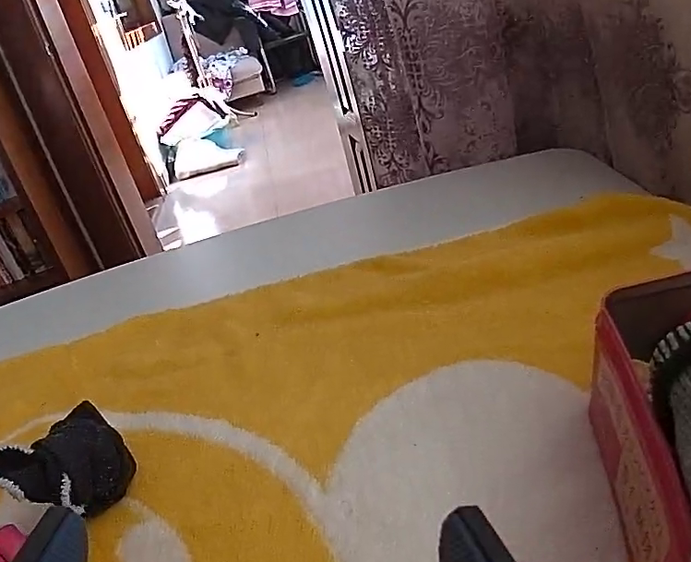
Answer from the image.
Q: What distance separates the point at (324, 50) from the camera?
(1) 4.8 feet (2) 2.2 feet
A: 1
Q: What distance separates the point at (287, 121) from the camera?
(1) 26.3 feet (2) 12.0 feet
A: 2
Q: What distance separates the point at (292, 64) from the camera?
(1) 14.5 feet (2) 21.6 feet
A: 1
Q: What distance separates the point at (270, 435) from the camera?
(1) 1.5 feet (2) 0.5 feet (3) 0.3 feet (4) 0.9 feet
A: 4
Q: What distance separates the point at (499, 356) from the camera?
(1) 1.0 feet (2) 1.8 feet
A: 1
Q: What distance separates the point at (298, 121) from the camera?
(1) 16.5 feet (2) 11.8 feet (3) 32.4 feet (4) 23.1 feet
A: 2
